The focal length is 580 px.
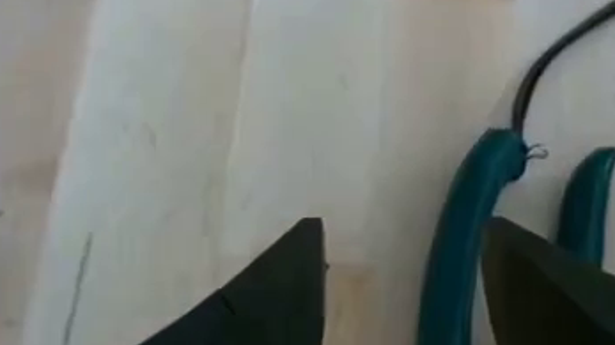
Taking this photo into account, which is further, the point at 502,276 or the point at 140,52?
the point at 140,52

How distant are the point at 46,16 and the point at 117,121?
0.040 metres

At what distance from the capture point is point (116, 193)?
0.165m

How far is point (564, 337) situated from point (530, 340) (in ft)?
0.037

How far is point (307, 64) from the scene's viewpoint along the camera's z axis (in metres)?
0.177

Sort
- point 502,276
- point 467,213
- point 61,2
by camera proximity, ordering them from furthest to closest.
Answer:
point 61,2
point 467,213
point 502,276

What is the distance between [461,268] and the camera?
0.154 m

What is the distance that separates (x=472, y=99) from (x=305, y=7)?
0.196 feet

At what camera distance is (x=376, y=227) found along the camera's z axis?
0.542 feet

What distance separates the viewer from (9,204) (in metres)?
0.163

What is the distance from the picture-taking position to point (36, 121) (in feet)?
0.554

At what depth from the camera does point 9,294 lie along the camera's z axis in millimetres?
158

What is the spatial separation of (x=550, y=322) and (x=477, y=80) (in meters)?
0.116

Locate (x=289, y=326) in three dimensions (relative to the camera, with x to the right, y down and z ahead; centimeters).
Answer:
(-0.2, 1.9, 7.4)

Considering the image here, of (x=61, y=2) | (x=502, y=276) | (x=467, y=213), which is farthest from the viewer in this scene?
(x=61, y=2)

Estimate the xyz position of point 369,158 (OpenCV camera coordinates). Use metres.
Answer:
(0.019, -0.004, 0.170)

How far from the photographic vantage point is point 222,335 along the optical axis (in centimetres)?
6.6

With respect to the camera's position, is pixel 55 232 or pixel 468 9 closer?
pixel 55 232

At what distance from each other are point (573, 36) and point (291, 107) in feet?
0.317

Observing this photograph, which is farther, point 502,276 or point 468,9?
point 468,9

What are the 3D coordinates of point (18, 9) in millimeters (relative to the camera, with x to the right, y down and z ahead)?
(-85, -48, 177)

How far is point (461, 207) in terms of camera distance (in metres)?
0.159

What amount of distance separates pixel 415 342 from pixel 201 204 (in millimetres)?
70
